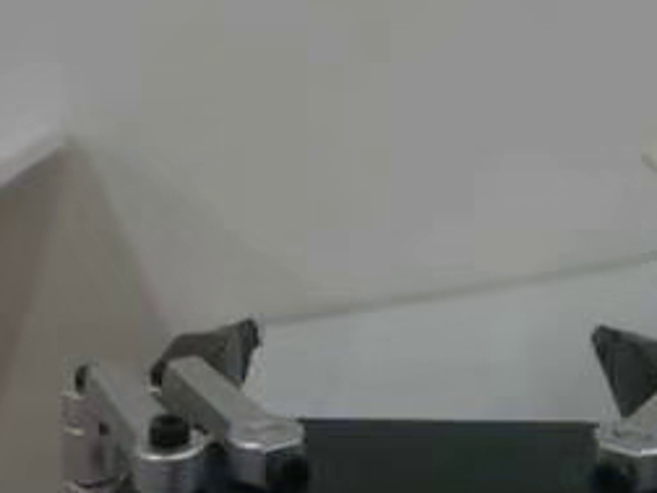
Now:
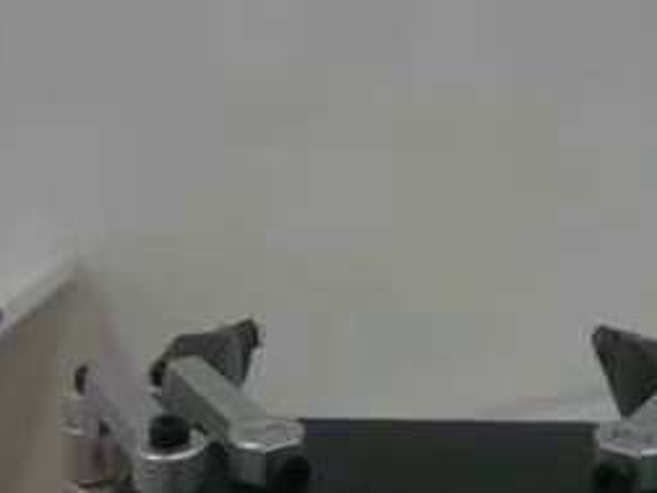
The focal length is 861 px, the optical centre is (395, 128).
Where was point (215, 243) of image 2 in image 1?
[205, 116]
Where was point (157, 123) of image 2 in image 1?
out of view
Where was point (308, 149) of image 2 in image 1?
[298, 25]
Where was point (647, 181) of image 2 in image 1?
[631, 66]
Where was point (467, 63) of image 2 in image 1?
out of view
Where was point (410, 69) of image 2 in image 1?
out of view
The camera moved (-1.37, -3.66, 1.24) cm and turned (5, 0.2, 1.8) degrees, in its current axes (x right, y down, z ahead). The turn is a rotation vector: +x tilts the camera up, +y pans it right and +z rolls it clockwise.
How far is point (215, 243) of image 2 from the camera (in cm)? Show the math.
Same point in image 1: (205, 116)
Lens distortion: small
Without the rotation = (205, 116) rotated by (-5, -0.2, -1.8) degrees = (202, 197)
Shift in y = 197 - 243 = -46 px
Pixels from centre = 197 - 128 = 69 px
Depth = (focal length · move down - pixels from centre · move ahead) / shift = (861 · (-3.66) - 69 · 1.24) / (-46) = (-3151.26 - 85.56) / (-46) = -3236.82 / (-46) = 70.4 cm
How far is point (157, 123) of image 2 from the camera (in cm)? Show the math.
Same point in image 1: out of view, so can't triangulate
Depth ≈ 69.8 cm
